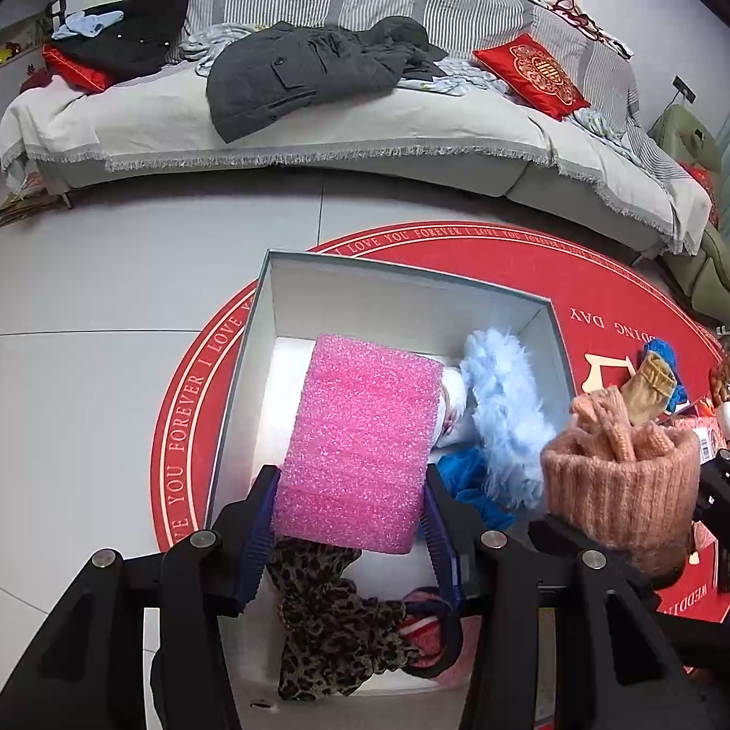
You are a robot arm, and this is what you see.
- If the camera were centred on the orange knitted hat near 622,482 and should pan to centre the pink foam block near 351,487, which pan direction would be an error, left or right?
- right
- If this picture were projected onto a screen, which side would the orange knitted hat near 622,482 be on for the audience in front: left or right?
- right
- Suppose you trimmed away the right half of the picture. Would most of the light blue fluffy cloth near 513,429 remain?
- no
